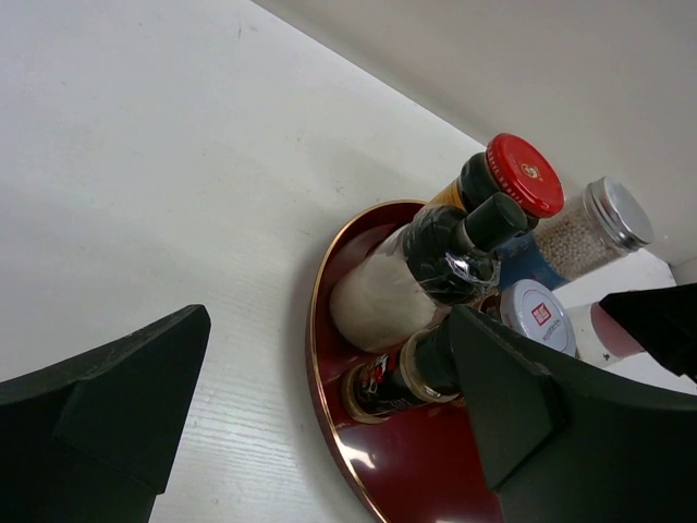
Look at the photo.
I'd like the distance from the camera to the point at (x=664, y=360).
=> 285 millimeters
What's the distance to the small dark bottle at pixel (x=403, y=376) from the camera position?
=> 234 millimeters
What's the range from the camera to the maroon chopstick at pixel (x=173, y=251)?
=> maroon chopstick not visible
